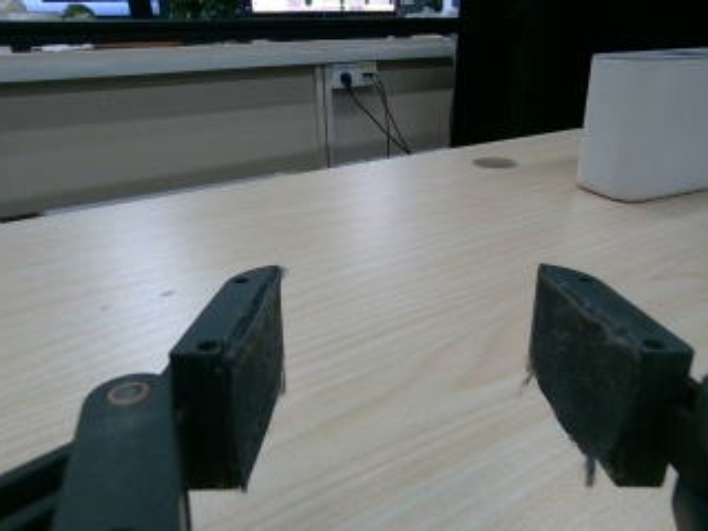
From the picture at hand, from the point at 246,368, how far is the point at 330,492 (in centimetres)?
9.9

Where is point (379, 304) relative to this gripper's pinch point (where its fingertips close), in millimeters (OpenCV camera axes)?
(0, 13, 148)

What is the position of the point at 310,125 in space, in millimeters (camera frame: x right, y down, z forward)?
(-147, -484, 1661)

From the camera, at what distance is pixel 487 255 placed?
312 mm

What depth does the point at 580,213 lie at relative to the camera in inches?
14.78

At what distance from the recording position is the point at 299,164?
5.582 ft

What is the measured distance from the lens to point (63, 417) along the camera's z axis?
0.19 meters

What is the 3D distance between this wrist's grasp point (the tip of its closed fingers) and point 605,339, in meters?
0.05

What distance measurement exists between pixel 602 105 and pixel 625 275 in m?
0.18

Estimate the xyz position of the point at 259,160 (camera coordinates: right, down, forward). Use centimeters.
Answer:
(-31.4, -35.3, 162.6)

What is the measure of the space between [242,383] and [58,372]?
0.19 m

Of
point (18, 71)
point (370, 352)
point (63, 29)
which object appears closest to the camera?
point (370, 352)

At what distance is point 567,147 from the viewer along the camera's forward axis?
0.58 m

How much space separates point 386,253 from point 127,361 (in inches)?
6.54

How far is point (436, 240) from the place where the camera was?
33.6 centimetres

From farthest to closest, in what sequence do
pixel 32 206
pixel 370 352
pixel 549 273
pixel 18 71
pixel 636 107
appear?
pixel 32 206
pixel 18 71
pixel 636 107
pixel 370 352
pixel 549 273

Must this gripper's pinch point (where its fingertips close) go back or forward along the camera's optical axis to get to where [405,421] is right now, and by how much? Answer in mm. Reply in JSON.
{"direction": "forward", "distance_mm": 70}

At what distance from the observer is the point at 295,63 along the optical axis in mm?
1532

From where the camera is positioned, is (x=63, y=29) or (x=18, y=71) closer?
(x=63, y=29)

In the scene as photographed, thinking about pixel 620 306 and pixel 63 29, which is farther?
pixel 63 29

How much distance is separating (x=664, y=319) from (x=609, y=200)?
195 millimetres

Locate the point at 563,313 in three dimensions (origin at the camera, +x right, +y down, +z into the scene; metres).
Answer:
(0.039, 0.009, 0.088)

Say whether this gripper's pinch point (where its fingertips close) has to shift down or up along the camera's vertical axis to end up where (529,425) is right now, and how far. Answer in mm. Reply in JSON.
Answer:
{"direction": "down", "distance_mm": 53}

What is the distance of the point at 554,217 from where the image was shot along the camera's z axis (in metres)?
0.37

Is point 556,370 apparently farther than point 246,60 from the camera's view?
No

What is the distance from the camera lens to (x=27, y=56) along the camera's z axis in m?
1.25

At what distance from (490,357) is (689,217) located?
0.841 feet
